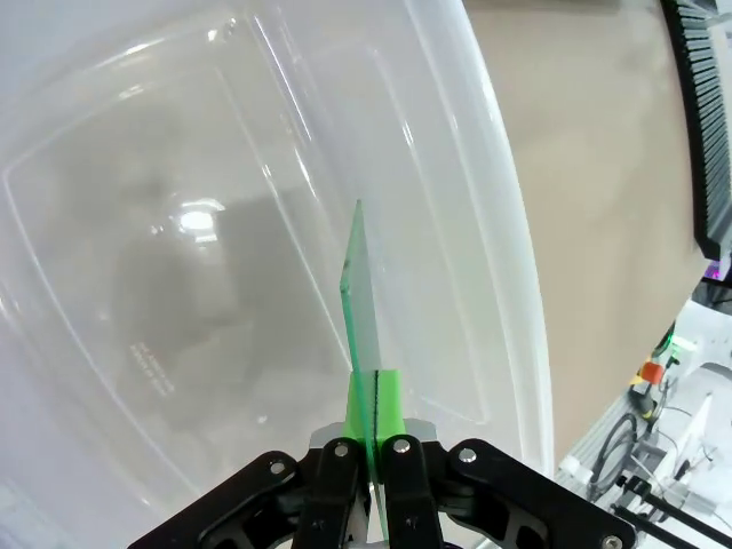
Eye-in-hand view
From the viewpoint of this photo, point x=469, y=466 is 9.3 centimetres away.
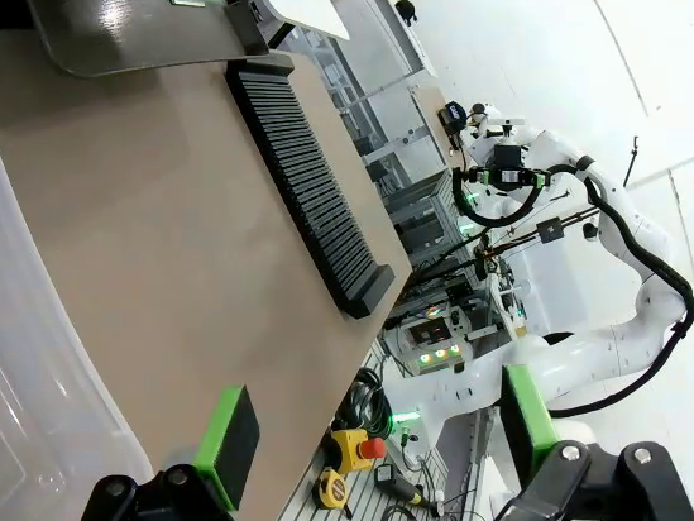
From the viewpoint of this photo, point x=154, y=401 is 38.1 centimetres away.
